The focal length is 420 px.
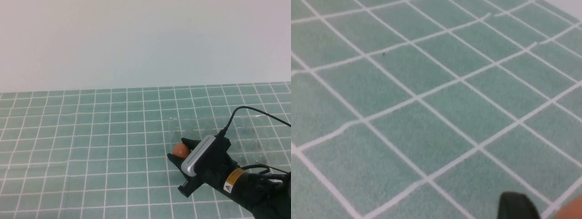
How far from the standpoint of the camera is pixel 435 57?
0.289 m

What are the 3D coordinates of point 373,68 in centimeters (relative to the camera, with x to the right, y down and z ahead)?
(-3.9, -2.6, 26.1)

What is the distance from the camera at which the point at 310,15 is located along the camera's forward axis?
0.280 meters

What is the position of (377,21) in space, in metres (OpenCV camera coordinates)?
(-0.042, -0.062, 0.298)

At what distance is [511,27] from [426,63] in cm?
10.6

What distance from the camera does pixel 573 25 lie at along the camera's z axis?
1.284 ft

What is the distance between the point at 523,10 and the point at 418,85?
0.165 metres

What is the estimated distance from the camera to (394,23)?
0.993ft

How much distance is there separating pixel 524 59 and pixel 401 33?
97 mm

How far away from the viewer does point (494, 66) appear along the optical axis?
0.996 feet

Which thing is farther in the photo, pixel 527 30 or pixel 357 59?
pixel 527 30

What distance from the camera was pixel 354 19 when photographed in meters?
0.291

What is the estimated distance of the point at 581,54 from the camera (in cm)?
35.6

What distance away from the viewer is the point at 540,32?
0.362 metres

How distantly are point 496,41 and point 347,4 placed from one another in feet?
0.376

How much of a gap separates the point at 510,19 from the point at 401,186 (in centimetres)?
20.9

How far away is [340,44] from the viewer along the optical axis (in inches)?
10.50

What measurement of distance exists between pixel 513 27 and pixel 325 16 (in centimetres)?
15.4

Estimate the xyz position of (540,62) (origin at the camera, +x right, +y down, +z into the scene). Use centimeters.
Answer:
(8.0, -3.6, 32.8)

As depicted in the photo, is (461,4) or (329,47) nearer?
(329,47)
